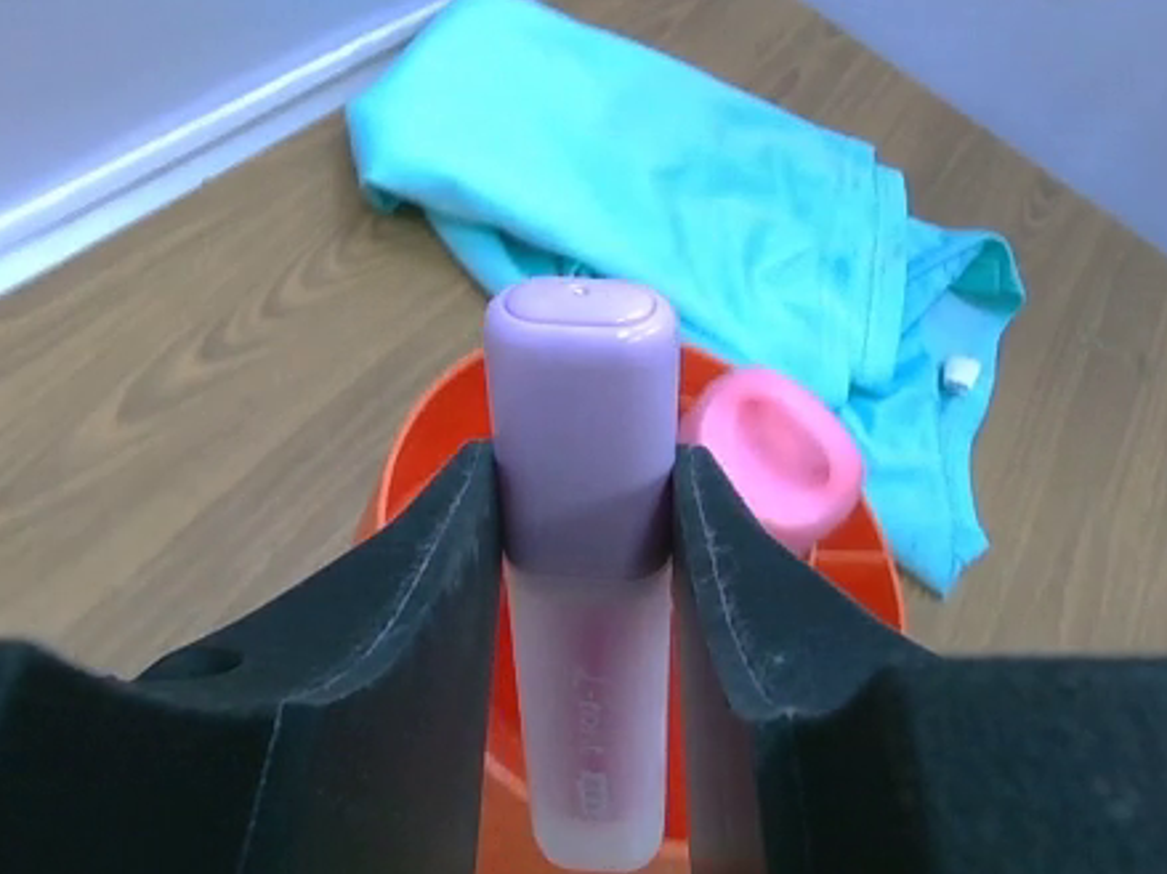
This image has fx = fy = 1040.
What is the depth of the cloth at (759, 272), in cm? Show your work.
Actual size ≈ 31.2 cm
Opposite edges: (413, 40), (978, 419)
Apparent size = √((978 - 413)² + (419 - 40)²) = 680 px
Depth = focal length × actual size / apparent size = 1040 × 31.2 / 680 = 47.7 cm
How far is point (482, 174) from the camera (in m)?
0.425
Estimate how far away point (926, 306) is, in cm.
50.9
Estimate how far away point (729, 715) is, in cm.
6.1
